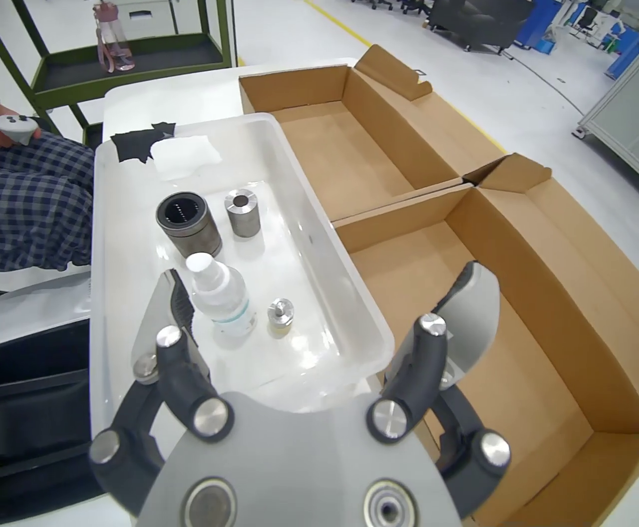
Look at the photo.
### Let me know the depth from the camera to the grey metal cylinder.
10.7 in

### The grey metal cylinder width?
1.4 in

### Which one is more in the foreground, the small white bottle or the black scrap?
the small white bottle

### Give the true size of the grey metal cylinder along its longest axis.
2.4 in

